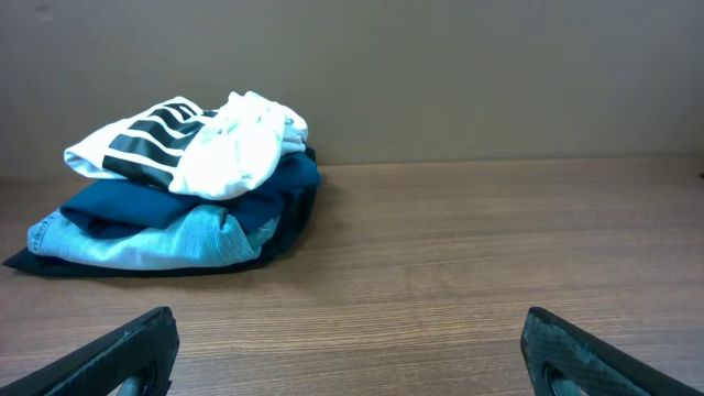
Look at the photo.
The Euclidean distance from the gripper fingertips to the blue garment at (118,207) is 0.34 m.
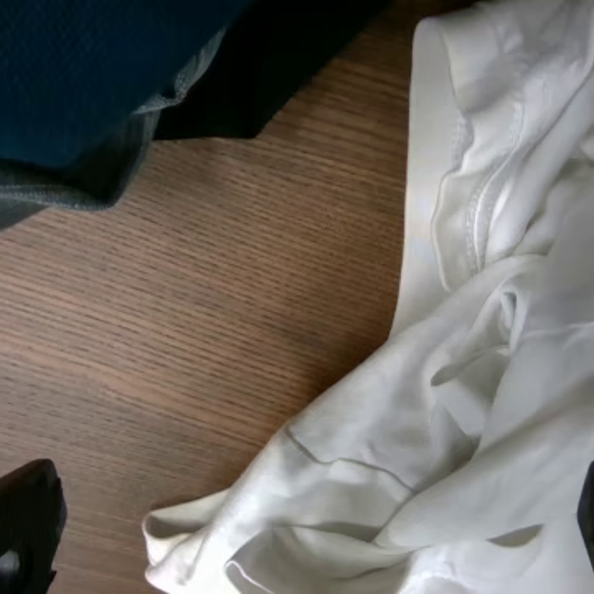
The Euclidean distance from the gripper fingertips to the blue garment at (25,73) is 0.08 m.
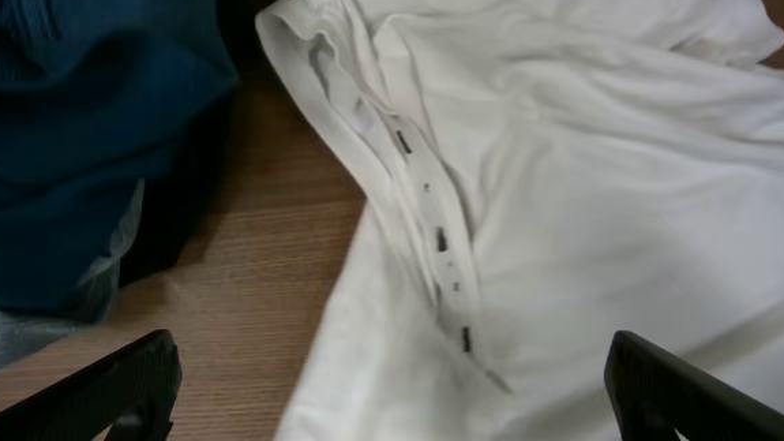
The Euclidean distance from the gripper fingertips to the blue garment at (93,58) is 0.13 m.
